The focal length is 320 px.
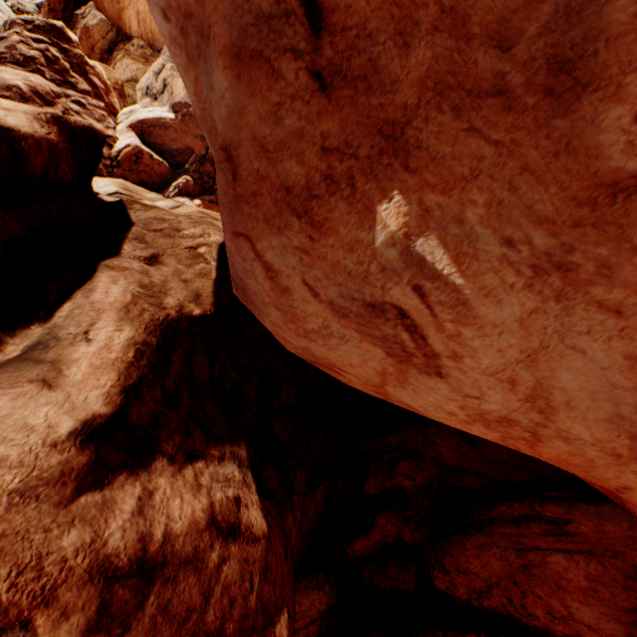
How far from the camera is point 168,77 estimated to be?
96.8 ft

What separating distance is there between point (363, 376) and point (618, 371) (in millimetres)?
2596

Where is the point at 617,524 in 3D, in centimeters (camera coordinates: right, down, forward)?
(595, 409, 634)

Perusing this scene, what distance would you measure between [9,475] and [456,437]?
884 centimetres

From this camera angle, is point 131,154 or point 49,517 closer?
point 49,517

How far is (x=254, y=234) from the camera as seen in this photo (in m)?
4.53

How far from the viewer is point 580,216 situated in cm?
284

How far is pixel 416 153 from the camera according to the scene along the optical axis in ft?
10.4

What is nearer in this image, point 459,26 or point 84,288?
point 459,26

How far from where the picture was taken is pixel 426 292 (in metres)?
3.25

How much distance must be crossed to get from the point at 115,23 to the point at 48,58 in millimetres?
20890

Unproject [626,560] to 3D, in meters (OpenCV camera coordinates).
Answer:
(5.81, 4.57, 6.00)

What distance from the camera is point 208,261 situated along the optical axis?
24.7ft

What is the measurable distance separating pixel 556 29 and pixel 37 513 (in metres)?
7.01

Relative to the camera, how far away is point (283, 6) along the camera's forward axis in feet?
11.5

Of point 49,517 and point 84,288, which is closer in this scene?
point 49,517

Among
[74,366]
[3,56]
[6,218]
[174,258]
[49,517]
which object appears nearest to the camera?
[49,517]

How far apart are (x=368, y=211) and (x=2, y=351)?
523 cm

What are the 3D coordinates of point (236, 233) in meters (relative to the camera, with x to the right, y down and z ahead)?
(-1.25, -1.29, 4.83)

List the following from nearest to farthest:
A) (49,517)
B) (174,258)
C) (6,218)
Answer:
(49,517) → (6,218) → (174,258)

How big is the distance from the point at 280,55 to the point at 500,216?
10.3ft

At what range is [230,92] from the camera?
4426mm

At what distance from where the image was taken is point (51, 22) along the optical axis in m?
20.8
